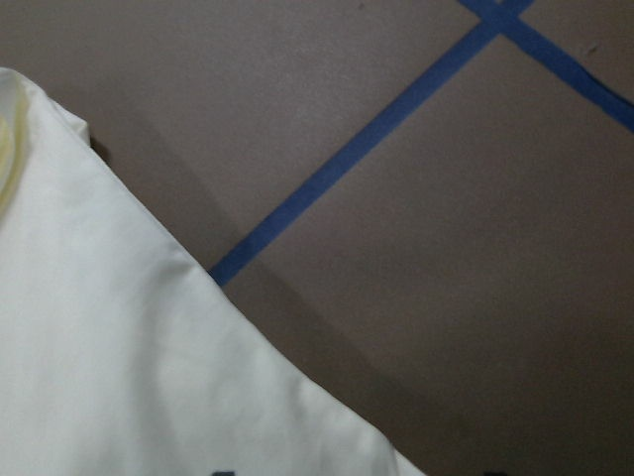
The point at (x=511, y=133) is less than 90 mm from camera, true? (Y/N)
N
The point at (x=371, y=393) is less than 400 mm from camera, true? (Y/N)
Y
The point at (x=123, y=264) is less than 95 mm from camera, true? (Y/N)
N
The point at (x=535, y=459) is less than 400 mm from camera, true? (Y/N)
Y
